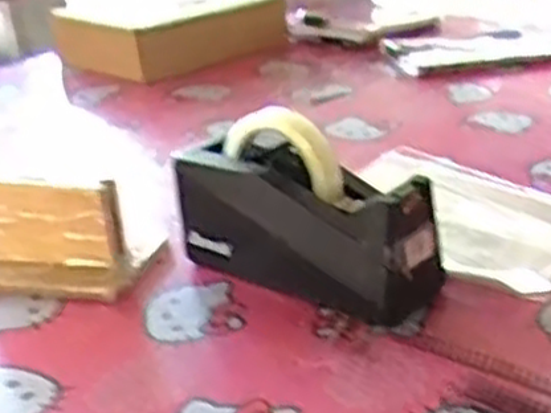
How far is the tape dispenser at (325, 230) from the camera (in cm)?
67.9
